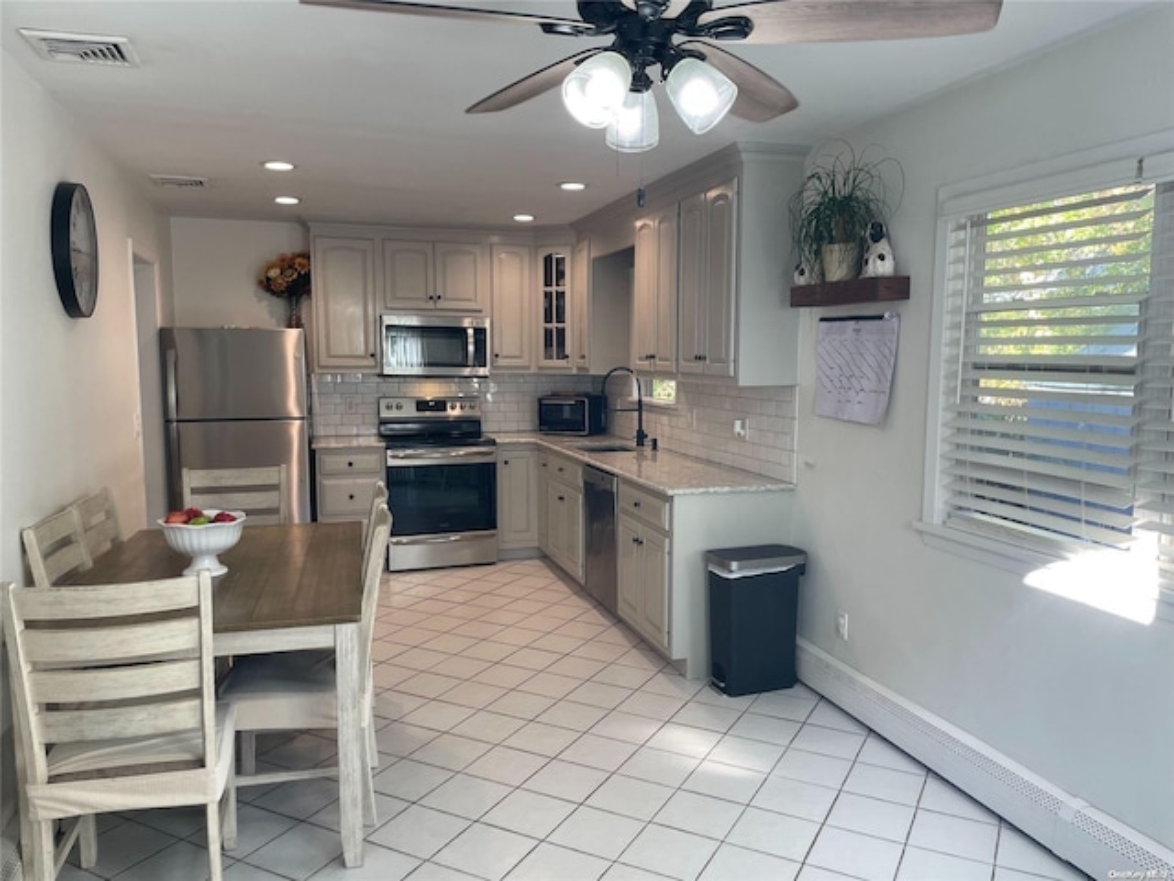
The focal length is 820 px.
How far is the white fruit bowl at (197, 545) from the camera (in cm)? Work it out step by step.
Endpoints: (158, 521), (245, 521)
Actual size ≈ 27.9 cm
Size in the image = 245 - 158 = 87 px
Distance = focal length · actual size / size in the image = 820 · 27.9 / 87 = 263.0 cm
